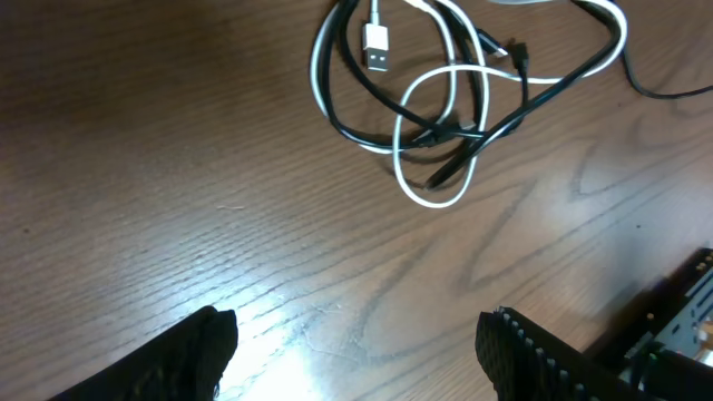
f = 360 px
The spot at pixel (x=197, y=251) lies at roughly 18 centimetres from the camera.
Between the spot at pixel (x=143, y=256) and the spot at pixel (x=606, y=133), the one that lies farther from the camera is the spot at pixel (x=606, y=133).
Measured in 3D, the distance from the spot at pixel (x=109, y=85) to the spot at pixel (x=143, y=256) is 8 centimetres.
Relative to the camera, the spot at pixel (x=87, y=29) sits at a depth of 15 centimetres.
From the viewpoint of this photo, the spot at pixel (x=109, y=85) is 16 centimetres away.
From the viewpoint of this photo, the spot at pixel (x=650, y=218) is 38 centimetres away.
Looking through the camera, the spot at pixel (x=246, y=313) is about 20 centimetres away.
